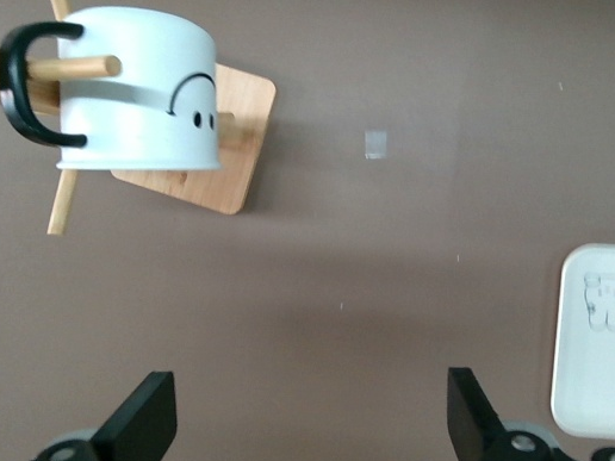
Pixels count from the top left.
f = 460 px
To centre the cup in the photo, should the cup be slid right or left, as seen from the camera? right
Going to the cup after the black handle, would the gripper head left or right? right
